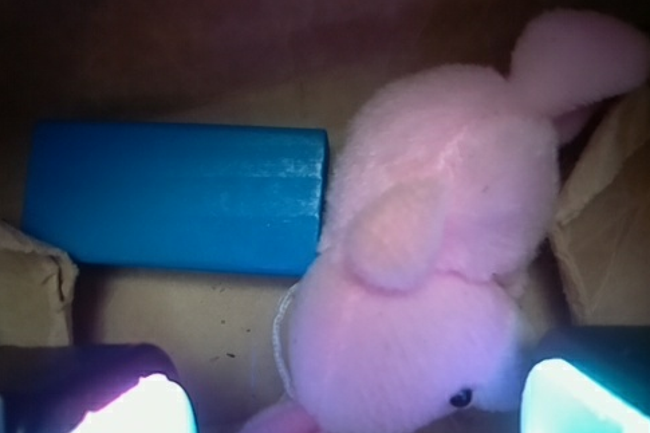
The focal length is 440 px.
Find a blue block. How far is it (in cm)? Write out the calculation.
Position in the image: (178, 196)
Opposite edges: (170, 269), (179, 123)
Size in the image = sqrt((179 - 170)**2 + (269 - 123)**2) = 146 px
True size ~ 2.7 cm
Distance = focal length * true size / size in the image = 440 * 2.7 / 146 = 8.1 cm
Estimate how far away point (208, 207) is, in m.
0.080
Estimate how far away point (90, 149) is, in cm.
8.3
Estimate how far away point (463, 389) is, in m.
0.061
